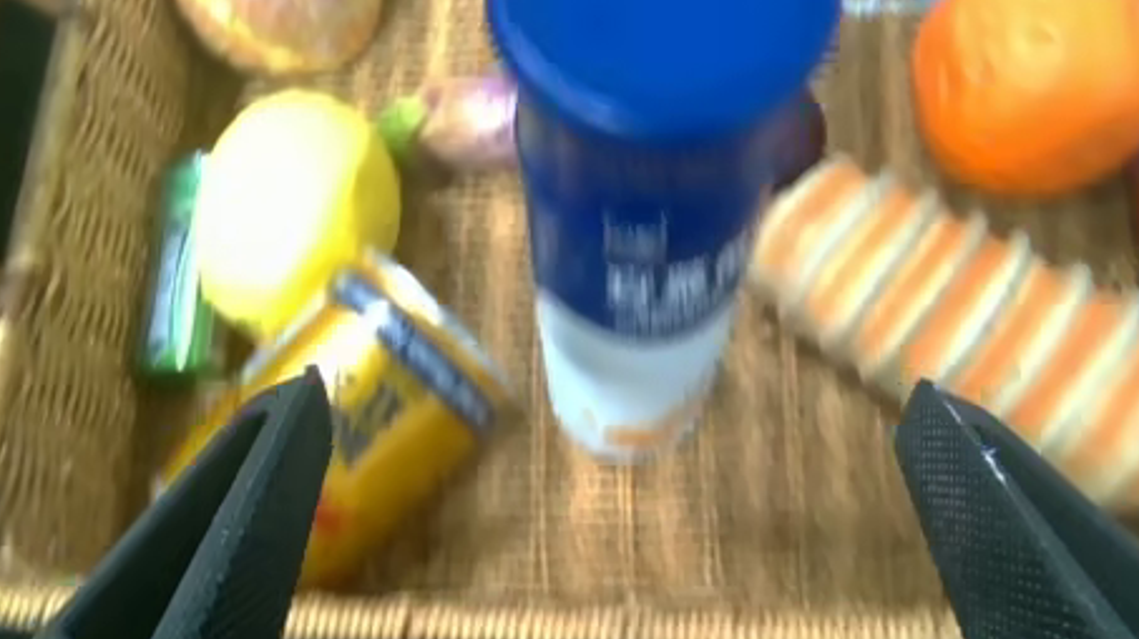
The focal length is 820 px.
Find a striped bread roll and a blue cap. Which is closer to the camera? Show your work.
Striped bread roll: pixel (924, 298), depth ~ 23.9 cm
Blue cap: pixel (662, 61), depth ~ 11.0 cm
Comparison: 11.0 < 23.9
Answer: blue cap
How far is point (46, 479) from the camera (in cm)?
24.9
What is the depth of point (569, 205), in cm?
13.5
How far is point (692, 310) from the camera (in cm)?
16.4
